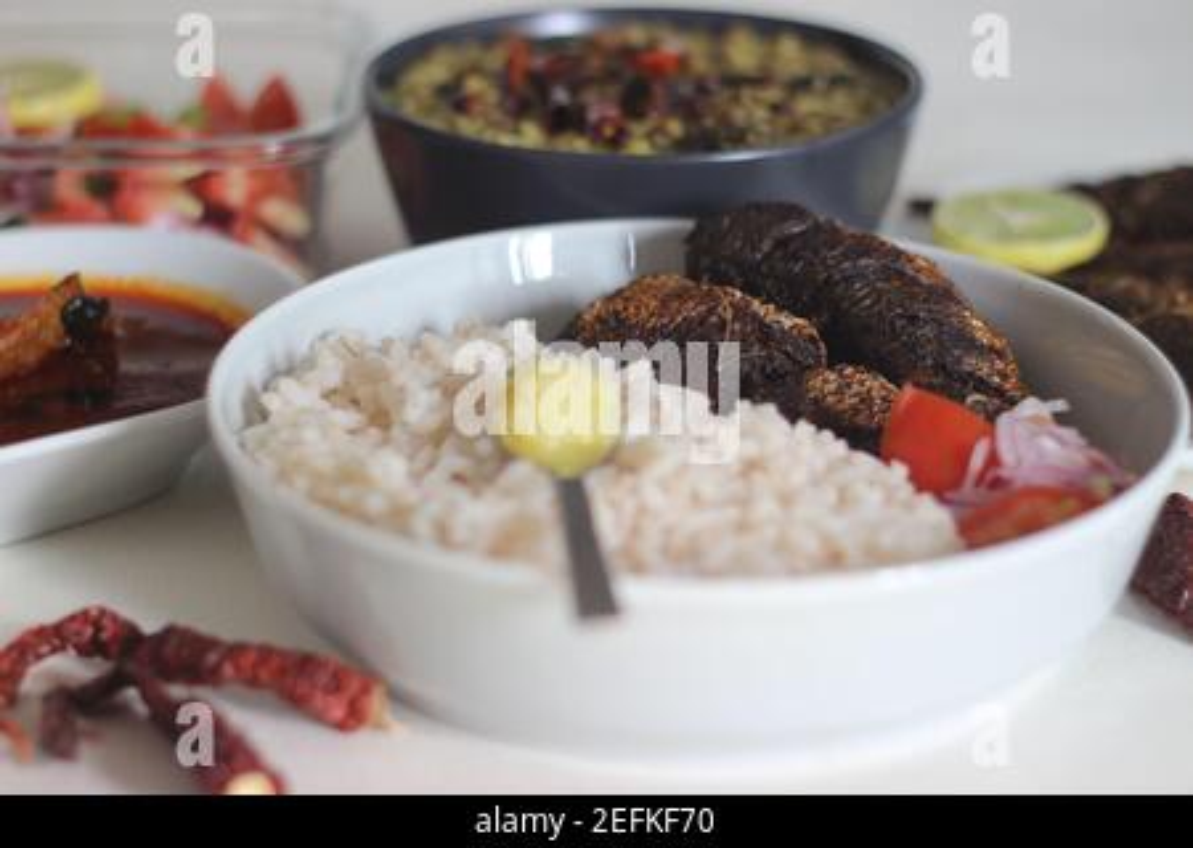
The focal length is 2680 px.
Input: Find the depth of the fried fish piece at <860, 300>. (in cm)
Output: Somewhere near 55.2 cm.
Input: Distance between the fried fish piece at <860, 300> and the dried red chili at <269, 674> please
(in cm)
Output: Roughly 15.4 cm.
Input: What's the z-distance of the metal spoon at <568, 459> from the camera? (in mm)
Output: Somewhere near 487 mm.
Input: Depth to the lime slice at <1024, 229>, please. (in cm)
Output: Roughly 67.4 cm from the viewpoint.
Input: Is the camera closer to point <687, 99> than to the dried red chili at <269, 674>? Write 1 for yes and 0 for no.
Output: 0
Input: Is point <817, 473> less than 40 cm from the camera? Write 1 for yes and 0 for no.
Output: 0
